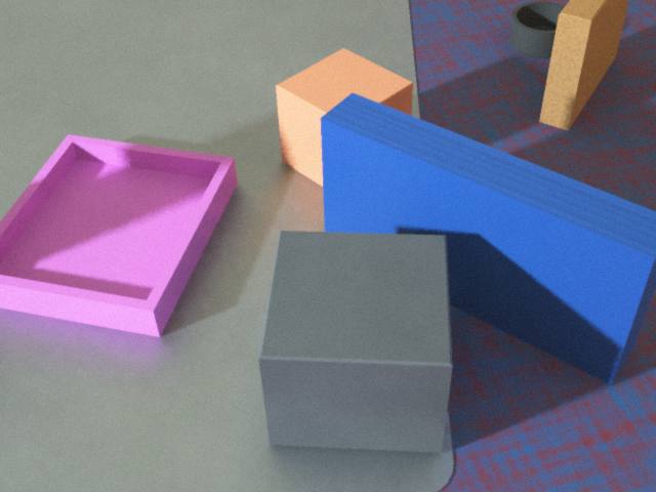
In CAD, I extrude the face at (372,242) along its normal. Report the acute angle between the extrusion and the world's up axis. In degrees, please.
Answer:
0
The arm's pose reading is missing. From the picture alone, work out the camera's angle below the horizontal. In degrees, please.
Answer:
44
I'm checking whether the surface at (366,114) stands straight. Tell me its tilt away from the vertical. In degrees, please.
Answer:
90
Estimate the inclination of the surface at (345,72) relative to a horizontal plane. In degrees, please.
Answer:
0
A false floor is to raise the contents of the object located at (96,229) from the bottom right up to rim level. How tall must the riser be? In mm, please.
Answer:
11
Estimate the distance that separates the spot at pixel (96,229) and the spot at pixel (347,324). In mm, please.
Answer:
156
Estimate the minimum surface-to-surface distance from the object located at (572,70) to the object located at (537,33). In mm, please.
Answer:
10
